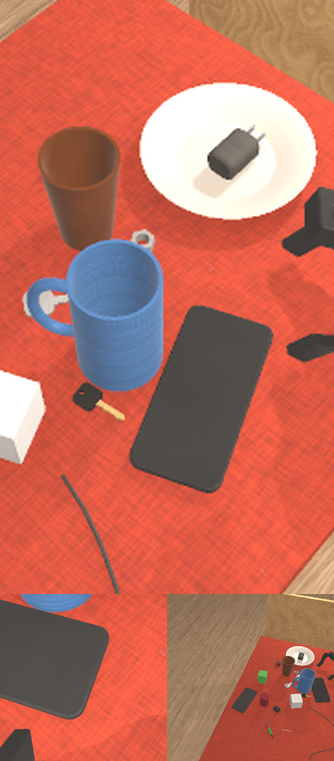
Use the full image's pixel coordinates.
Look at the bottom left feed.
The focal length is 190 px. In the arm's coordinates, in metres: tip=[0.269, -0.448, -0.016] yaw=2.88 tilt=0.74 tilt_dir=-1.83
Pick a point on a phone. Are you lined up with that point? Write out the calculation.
Phone: at (40, 657)
Spot straight below the gripper: (115, 745)
Error right in the image ≈ -0.051 m
Error up in the image ≈ 0.060 m
Image right, in the arm's axes = (cos(yaw), sin(yaw)) = (cos(2.88), sin(2.88)) = (-0.966, 0.259)
Image up, in the arm's axes = (-sin(yaw), cos(yaw)) = (-0.259, -0.966)
Move = error right × image right + error up × image up = -0.051 × (-0.966, 0.259) + 0.060 × (-0.259, -0.966) = (0.034, -0.071) m
Goal = tip + move = (0.269, -0.448) + (0.034, -0.071) = (0.303, -0.519) m
Distance to move = √(0.034² + (-0.071)²) = 0.079 m
Lined up (within 0.02 m)? 0.079 ≥ 0.02, so no
